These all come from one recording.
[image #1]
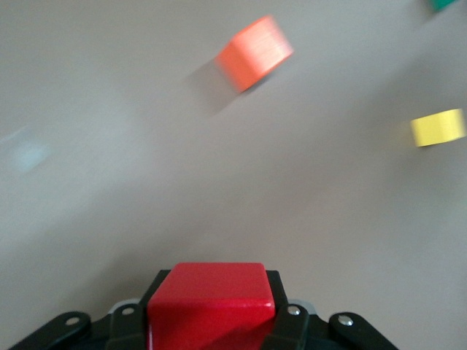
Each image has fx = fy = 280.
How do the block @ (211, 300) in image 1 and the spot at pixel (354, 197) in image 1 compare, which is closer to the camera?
block @ (211, 300) in image 1
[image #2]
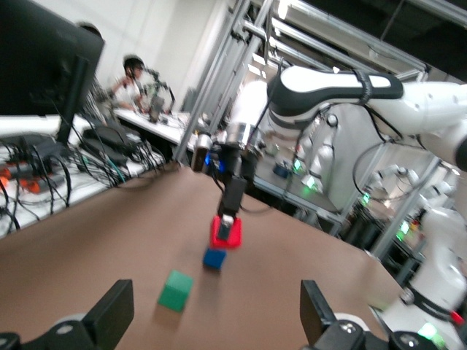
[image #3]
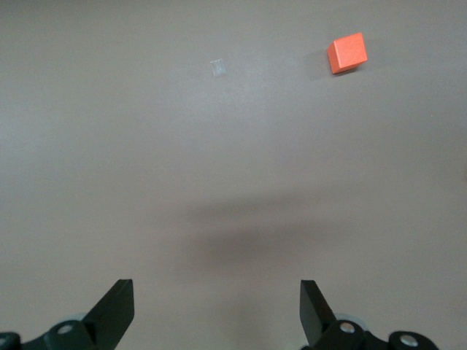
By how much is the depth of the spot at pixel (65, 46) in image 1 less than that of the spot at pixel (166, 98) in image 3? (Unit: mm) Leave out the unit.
309
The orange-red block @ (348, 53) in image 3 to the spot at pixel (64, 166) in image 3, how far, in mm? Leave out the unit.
605
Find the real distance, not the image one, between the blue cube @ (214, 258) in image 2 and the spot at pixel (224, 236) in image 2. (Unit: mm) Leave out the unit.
171
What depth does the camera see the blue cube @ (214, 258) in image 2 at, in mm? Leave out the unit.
735
